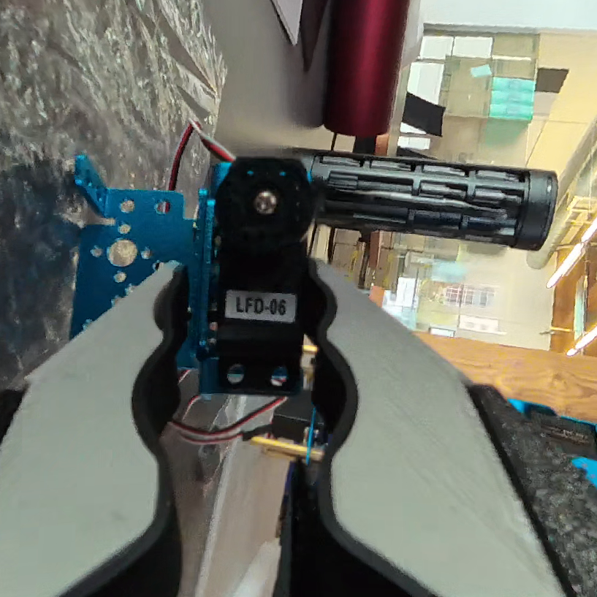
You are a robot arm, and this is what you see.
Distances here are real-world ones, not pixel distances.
straight-line distance point <225, 368> to point <139, 400>	4.2 centimeters
depth at point <225, 368>	13.1 centimeters
point-to-point distance point <496, 568>–point <464, 107>	551.2 centimeters
range to point <139, 400>	9.0 centimeters
camera-to-point <82, 29> distance	14.8 centimeters
measured depth of point <345, 214>	43.8 centimeters
point <496, 568> distance from lens	6.7 centimeters
